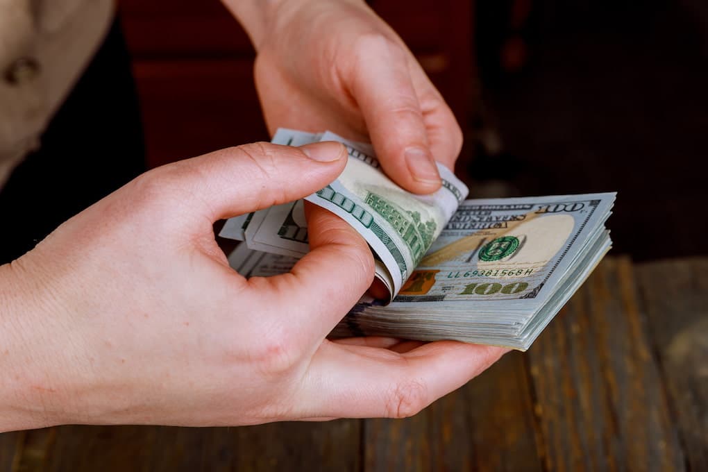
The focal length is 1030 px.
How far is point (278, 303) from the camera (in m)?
0.31
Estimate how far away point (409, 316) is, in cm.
36.9
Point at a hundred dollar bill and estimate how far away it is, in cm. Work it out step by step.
Pixel: (484, 273)
Edges: (237, 269), (608, 241)
Size in pixels = sqrt((608 - 237)^2 + (269 - 241)^2) = 372 px
True size: about 14.0 cm
Depth = focal length * true size / size in pixels = 1030 * 14.0 / 372 = 38.8 cm
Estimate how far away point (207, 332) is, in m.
0.31
